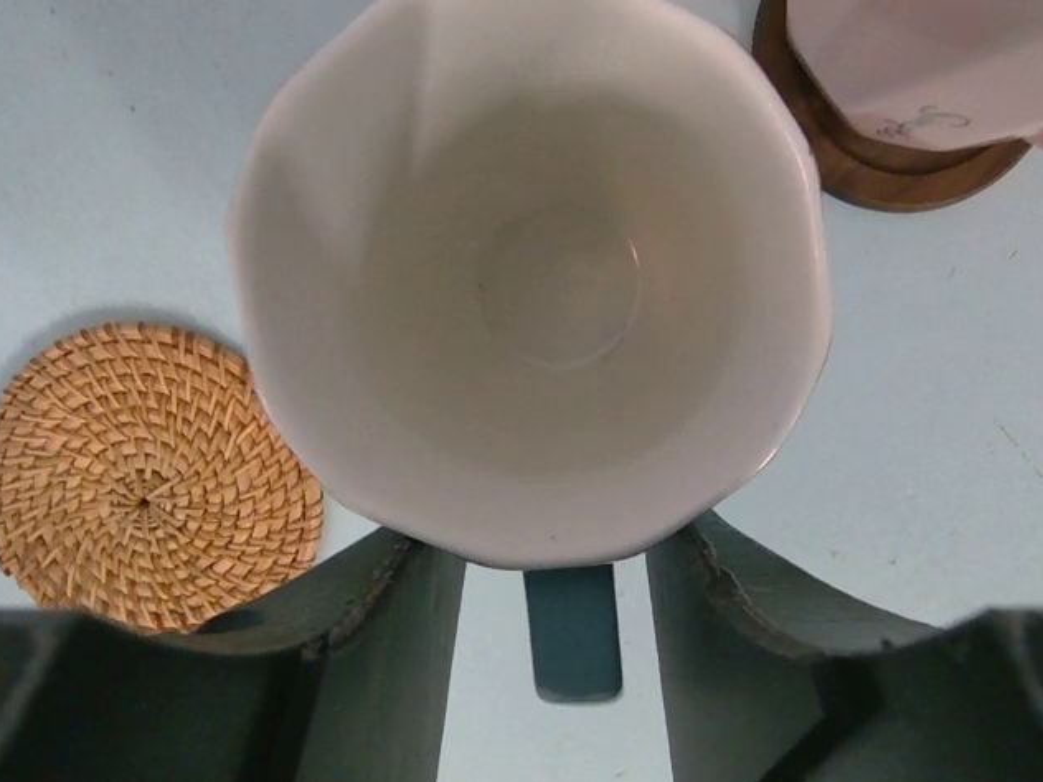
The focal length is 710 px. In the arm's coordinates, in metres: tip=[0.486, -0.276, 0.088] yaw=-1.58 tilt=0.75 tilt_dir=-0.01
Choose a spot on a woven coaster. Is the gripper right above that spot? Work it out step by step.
Woven coaster: at (147, 494)
Going straight down, the gripper lands at: (555, 487)
Offset right in the picture ≈ -0.129 m
Offset up in the picture ≈ -0.019 m
Picture right, in the arm's axes = (cos(yaw), sin(yaw)) = (cos(-1.58), sin(-1.58)) = (-0.009, -1.000)
Picture up, in the arm's axes = (-sin(yaw), cos(yaw)) = (1.000, -0.009)
Move = offset right × picture right + offset up × picture up = -0.129 × (-0.009, -1.000) + (-0.019) × (1.000, -0.009) = (-0.018, 0.129) m
Goal = tip + move = (0.486, -0.276) + (-0.018, 0.129) = (0.468, -0.147) m
Length of the move = √((-0.018)² + 0.129²) = 0.130 m
Lined up (within 0.02 m)? 0.130 ≥ 0.02, so no
